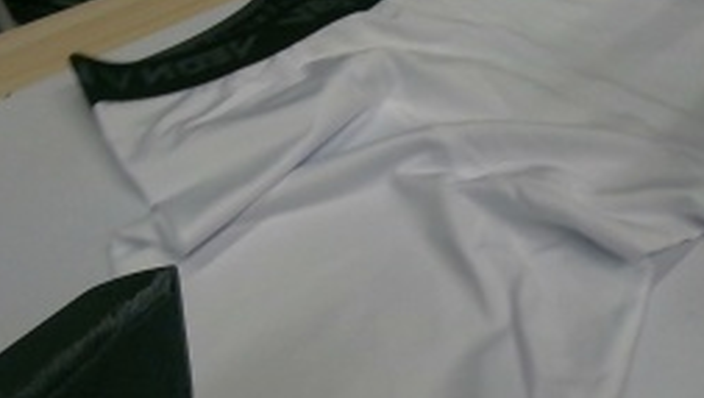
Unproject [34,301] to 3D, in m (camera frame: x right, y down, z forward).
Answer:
(-0.129, 0.043, 0.264)

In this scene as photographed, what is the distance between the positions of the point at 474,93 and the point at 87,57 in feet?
0.679

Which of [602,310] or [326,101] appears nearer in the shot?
[602,310]

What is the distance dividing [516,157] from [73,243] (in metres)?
0.208

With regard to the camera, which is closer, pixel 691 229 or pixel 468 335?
pixel 468 335

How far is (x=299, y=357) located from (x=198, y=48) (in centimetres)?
21.2

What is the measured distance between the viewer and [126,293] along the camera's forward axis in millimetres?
78

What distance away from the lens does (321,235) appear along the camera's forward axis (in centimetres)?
27.8

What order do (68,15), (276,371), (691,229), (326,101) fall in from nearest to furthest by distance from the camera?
1. (276,371)
2. (691,229)
3. (326,101)
4. (68,15)

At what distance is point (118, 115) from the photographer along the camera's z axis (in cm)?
32.7

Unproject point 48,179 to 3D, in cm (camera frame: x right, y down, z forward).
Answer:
(-14.4, -0.8, 31.1)

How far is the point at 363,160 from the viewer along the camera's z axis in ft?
0.996

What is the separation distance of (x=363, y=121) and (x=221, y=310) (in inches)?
4.98

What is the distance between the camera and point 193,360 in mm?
239

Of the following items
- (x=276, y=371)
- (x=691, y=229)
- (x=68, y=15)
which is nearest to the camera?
(x=276, y=371)

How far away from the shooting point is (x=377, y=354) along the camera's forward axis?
23.6cm

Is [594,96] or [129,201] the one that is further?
[594,96]

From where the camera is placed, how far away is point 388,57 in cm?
34.5

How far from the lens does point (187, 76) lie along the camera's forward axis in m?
0.354

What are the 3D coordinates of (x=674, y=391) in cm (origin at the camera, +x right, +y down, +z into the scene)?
(12.6, 7.5, 21.7)

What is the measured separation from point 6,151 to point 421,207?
8.23 inches

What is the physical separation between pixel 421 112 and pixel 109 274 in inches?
6.69

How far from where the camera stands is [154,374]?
0.255ft
